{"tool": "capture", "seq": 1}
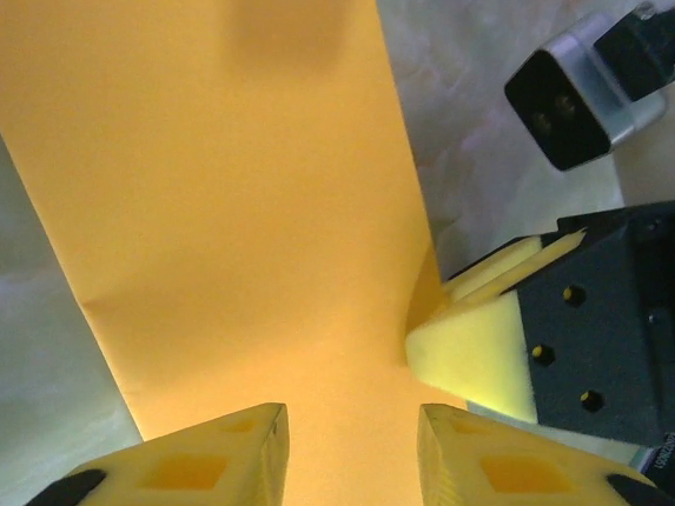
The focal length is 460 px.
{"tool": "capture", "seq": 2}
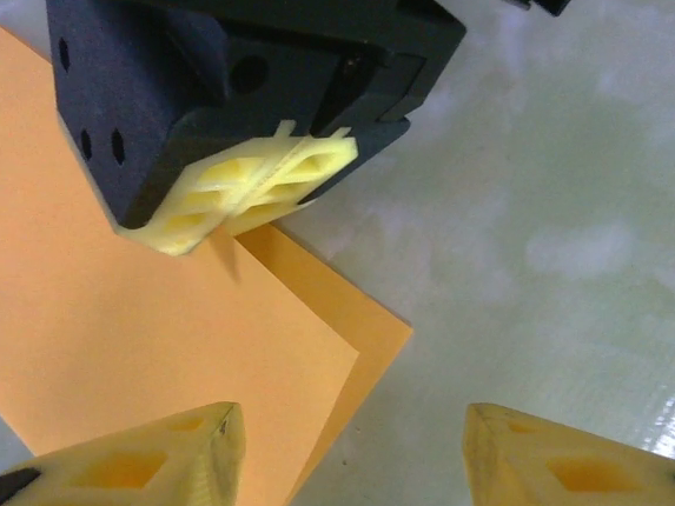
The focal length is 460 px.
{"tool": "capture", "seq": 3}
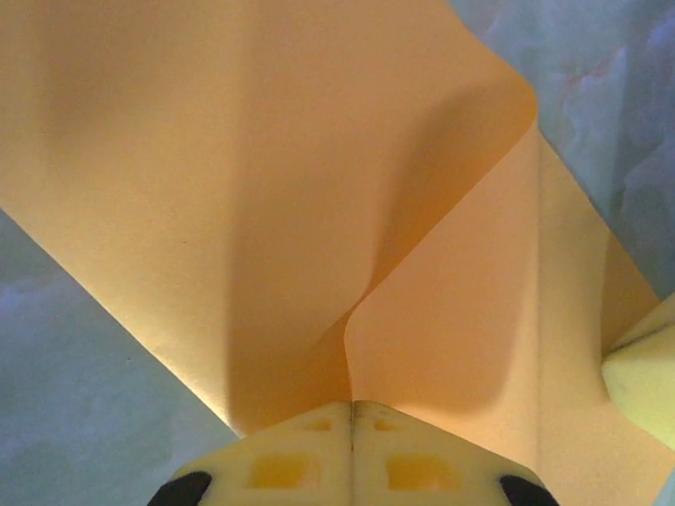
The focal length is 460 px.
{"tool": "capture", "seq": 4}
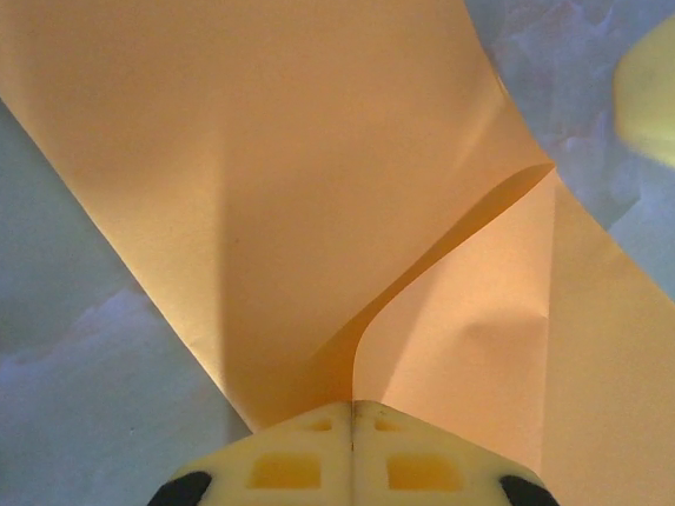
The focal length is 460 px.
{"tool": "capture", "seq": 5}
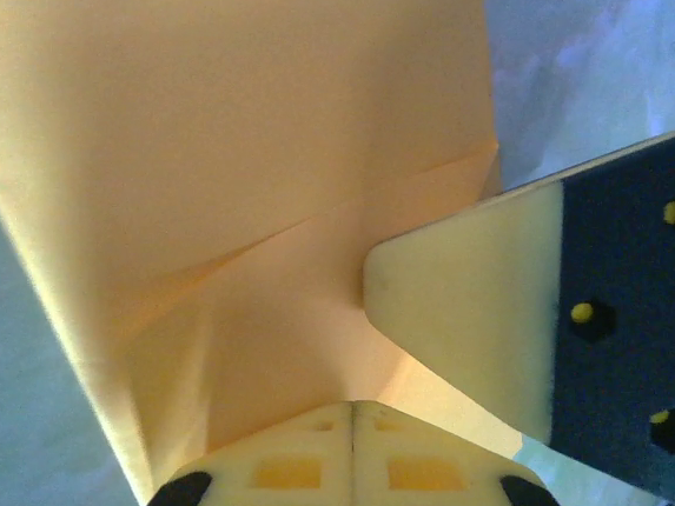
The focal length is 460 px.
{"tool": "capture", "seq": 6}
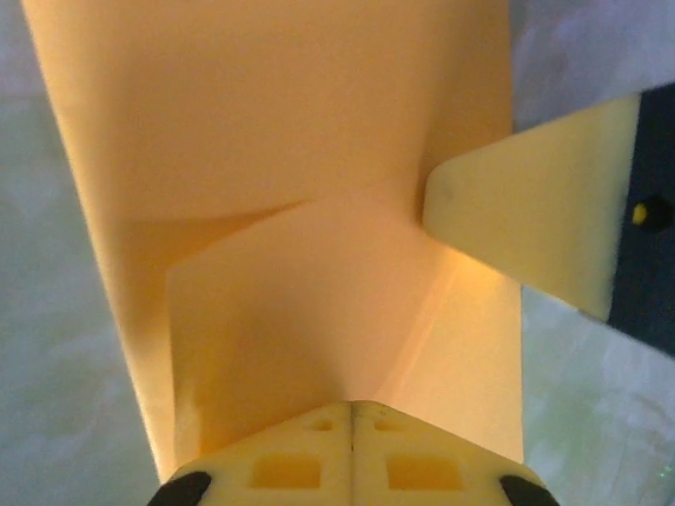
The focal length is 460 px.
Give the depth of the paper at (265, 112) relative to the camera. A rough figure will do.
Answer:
7 centimetres
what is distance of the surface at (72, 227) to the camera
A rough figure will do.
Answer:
6 centimetres
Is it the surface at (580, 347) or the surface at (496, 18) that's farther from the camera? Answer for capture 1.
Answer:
The surface at (496, 18)
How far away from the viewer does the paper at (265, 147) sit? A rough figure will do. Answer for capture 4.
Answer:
9 centimetres
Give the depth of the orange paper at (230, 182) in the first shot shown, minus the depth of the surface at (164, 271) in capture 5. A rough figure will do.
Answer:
6 centimetres
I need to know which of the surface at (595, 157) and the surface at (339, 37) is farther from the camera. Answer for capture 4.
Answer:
The surface at (595, 157)
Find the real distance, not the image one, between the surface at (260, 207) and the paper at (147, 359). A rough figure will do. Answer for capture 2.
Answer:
7 centimetres
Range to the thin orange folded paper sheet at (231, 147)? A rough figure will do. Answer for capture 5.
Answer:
7 centimetres
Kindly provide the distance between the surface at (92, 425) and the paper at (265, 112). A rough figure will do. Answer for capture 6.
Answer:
5 centimetres
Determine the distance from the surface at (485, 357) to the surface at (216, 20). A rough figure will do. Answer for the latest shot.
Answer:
10 centimetres
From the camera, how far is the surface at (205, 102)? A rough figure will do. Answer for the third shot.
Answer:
9 centimetres
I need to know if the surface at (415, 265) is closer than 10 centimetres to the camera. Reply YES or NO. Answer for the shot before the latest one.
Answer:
YES
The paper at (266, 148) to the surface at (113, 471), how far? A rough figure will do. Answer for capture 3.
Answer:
7 centimetres
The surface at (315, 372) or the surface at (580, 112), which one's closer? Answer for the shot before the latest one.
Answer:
The surface at (315, 372)
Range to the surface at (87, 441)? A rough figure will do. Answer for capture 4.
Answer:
8 centimetres
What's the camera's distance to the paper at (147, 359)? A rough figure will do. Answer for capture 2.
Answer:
14 centimetres
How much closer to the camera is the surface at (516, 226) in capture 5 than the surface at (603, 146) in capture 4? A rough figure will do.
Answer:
7 centimetres
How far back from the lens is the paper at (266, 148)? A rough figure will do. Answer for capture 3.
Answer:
9 centimetres
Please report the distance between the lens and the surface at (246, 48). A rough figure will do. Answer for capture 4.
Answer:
9 centimetres
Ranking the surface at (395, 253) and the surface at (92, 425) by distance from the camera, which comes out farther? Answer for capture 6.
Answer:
The surface at (395, 253)
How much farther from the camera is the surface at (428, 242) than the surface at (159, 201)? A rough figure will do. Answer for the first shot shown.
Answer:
4 centimetres
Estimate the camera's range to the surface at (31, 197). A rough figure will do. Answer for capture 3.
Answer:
8 centimetres
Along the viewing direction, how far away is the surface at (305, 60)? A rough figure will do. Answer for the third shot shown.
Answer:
10 centimetres
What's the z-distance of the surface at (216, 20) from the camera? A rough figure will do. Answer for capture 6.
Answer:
7 centimetres
